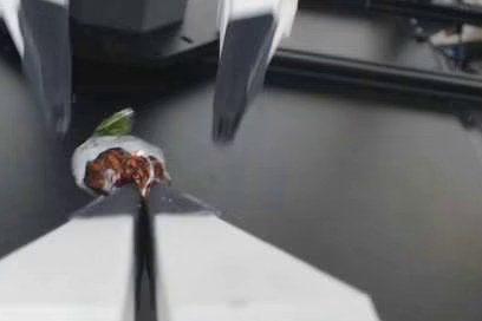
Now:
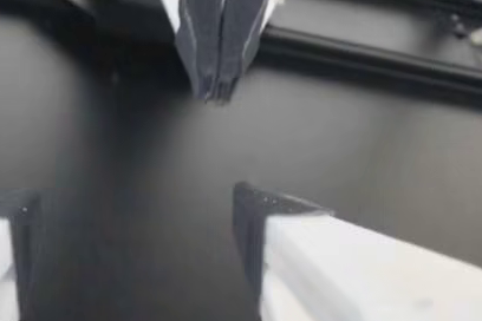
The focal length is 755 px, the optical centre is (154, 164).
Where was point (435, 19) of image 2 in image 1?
[395, 24]
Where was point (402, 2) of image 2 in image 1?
[362, 9]
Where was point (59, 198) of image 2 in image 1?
[23, 227]
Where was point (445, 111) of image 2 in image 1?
[408, 116]
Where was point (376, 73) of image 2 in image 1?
[338, 82]
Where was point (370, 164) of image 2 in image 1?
[335, 174]
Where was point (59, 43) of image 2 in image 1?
[19, 69]
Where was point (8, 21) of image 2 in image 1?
out of view
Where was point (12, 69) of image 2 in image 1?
out of view
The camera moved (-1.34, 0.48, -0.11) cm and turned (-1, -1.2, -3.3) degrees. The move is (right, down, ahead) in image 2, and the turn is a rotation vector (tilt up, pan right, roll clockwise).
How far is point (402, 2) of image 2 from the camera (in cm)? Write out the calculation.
In image 1: (362, 9)
Lens distortion: small
Corrected for the turn = (362, 9) rotated by (1, 1.2, 3.3) degrees = (389, 7)
Shift in x = 389 - 402 = -13 px
Pixels from centre = 389 - 154 = 235 px
Depth = (focal length * move right - pixels from centre * move ahead) / shift = (755 * (-1.34) - 235 * (-0.11)) / (-13) = (-1011.7 - (-25.85)) / (-13) = -985.85 / (-13) = 75.8 cm
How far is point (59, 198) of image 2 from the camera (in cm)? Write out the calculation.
In image 1: (23, 227)
Lens distortion: small
Corrected for the turn = (23, 227) rotated by (1, 1.2, 3.3) degrees = (36, 206)
Shift in x = 36 - 59 = -23 px
Pixels from centre = 36 - 154 = -118 px
Depth = (focal length * move right - pixels from centre * move ahead) / shift = (755 * (-1.34) - (-118) * (-0.11)) / (-23) = (-1011.7 - 12.98) / (-23) = -1024.68 / (-23) = 44.6 cm
